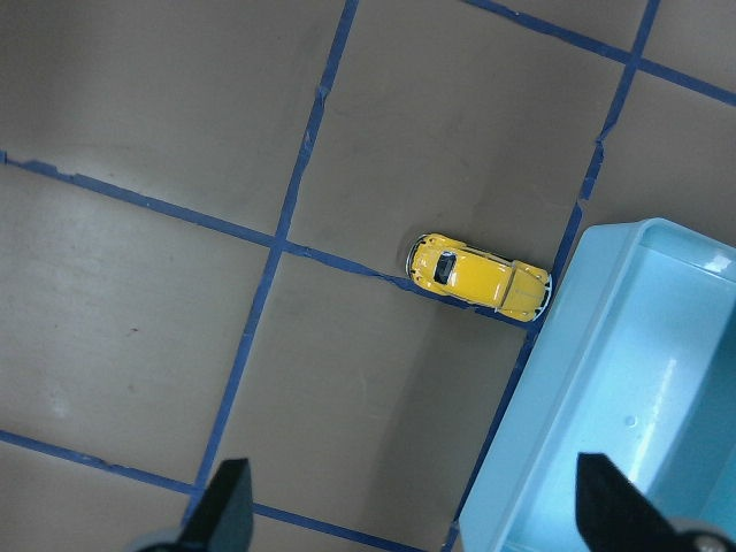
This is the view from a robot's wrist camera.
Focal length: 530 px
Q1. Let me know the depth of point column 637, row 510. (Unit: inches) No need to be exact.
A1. 5 in, roughly.

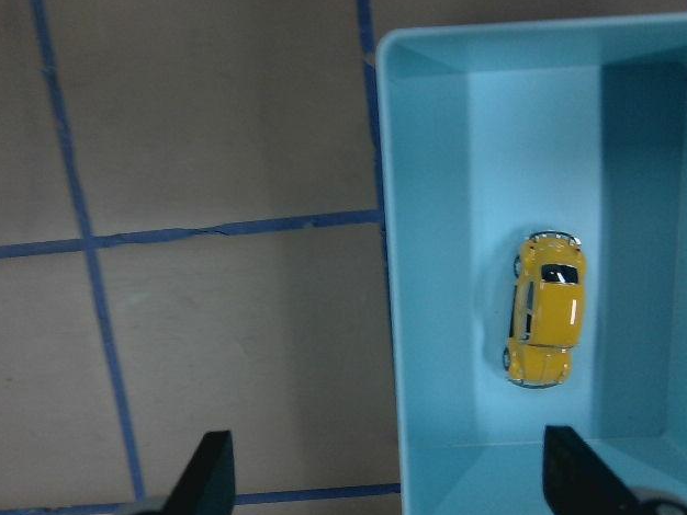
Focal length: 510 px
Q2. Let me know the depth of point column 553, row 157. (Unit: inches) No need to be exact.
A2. 15 in, roughly.

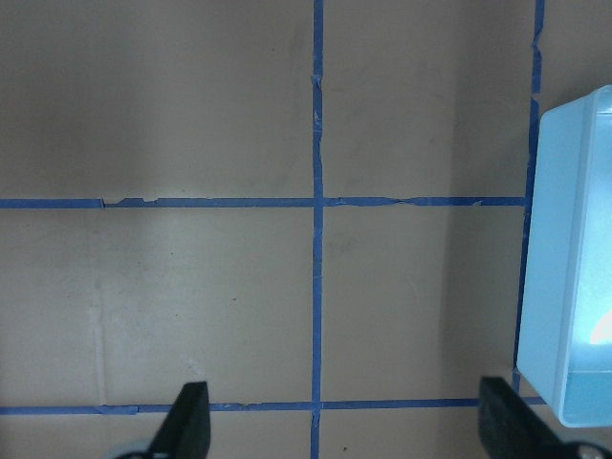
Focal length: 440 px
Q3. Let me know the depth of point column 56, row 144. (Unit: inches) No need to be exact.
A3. 18 in, roughly.

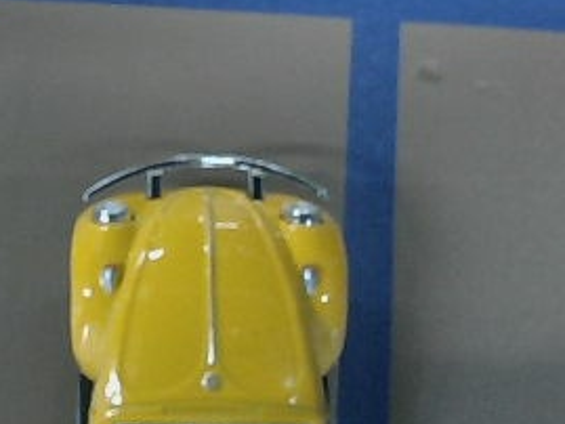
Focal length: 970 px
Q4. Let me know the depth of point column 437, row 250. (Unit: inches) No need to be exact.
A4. 8 in, roughly.

